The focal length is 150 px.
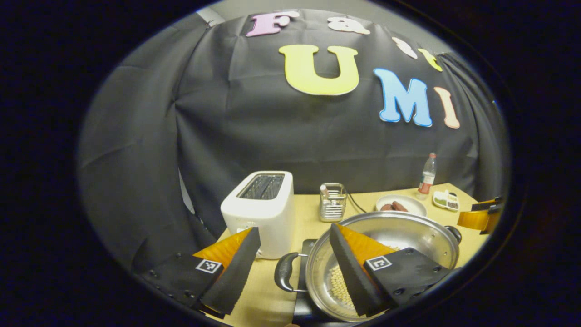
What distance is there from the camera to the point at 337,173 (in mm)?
588

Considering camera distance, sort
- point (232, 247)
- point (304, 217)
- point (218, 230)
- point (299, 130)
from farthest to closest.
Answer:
point (218, 230), point (299, 130), point (304, 217), point (232, 247)

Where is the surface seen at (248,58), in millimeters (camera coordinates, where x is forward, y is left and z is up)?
(440, 179, 522)

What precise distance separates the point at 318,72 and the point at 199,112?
52.2cm

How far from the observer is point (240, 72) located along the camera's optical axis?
0.46 metres

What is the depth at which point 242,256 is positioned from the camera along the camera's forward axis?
85mm

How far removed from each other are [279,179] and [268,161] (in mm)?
208

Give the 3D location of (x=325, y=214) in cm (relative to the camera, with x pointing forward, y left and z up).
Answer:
(43.2, -11.2, -17.8)

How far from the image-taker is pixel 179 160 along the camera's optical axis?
0.54m

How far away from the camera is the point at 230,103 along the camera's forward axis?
0.49 m

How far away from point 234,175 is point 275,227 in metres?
0.42

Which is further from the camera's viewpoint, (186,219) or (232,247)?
(186,219)

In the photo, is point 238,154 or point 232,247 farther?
point 238,154

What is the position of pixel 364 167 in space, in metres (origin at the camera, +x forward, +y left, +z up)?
(0.573, -0.321, -0.008)

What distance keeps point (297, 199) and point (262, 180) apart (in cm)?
25.7

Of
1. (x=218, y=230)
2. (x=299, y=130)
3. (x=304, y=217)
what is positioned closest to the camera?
(x=304, y=217)

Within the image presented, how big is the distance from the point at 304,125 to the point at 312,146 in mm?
96

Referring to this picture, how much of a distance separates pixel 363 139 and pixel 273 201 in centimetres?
47.3

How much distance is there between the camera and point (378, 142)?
533mm

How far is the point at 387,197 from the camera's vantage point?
1.602 feet

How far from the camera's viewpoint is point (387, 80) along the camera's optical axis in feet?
1.42

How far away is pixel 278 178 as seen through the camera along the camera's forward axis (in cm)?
38.8
